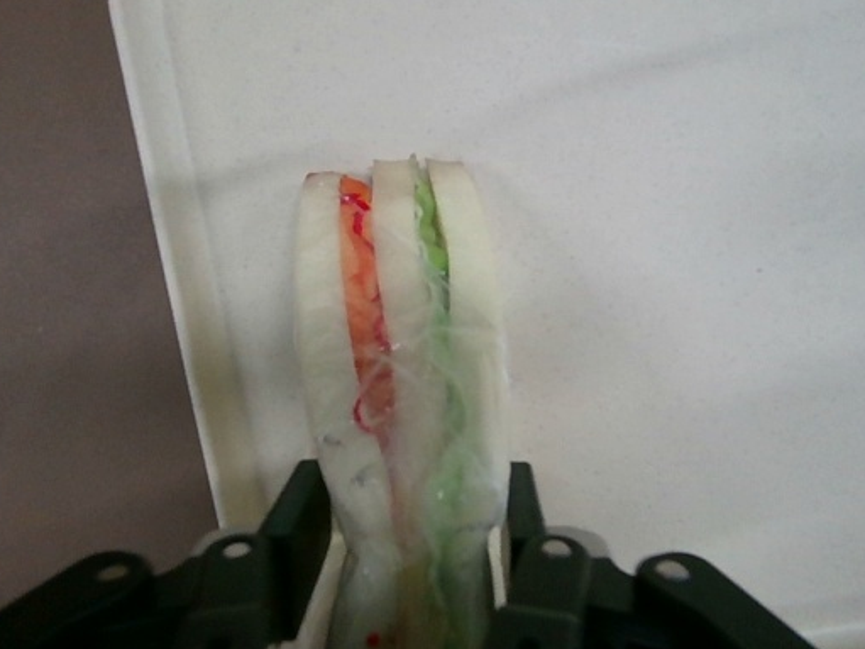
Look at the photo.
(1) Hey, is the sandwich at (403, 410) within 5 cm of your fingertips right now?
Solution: yes
